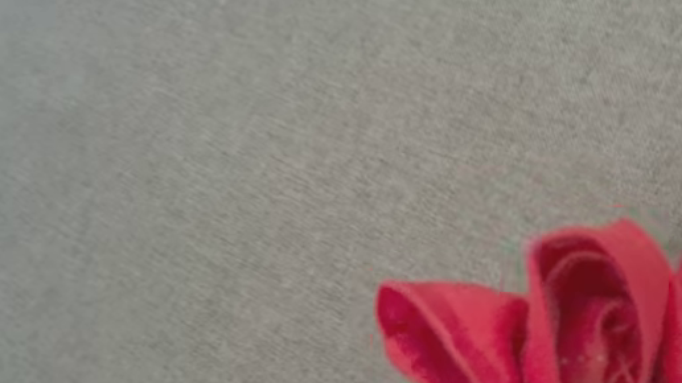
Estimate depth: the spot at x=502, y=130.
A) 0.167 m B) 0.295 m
A
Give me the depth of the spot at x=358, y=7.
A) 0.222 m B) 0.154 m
A
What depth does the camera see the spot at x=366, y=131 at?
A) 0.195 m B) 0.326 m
A
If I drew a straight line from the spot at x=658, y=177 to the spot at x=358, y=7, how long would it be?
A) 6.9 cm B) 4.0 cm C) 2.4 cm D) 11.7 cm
D
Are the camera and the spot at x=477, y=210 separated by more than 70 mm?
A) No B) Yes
B
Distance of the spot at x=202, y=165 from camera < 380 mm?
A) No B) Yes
B
